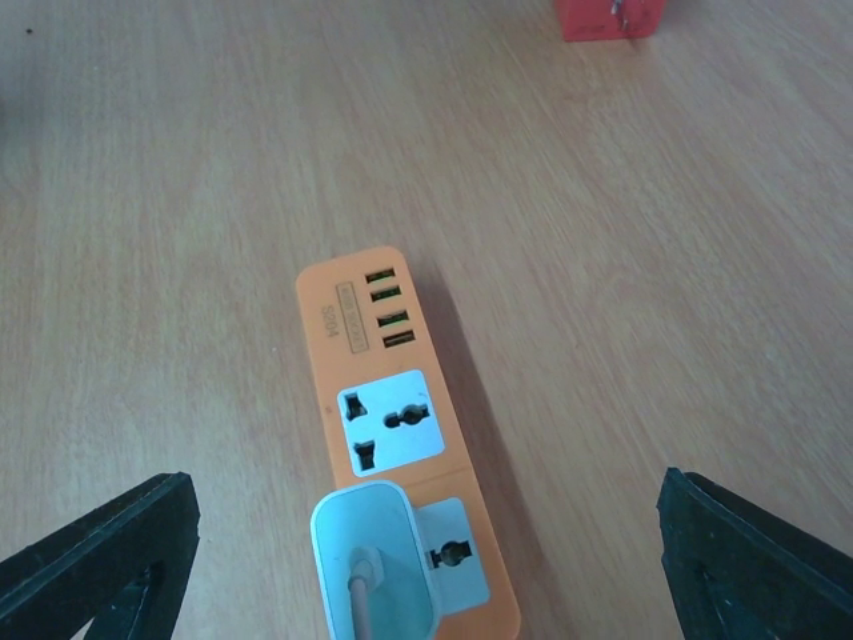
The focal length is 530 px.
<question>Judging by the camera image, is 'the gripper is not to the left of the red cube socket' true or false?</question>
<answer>false</answer>
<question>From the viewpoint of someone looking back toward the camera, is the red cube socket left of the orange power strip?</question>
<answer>yes</answer>
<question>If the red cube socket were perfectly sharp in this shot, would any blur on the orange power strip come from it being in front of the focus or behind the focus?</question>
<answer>in front of the focus</answer>
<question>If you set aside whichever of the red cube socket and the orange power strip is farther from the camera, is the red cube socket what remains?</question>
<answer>no</answer>
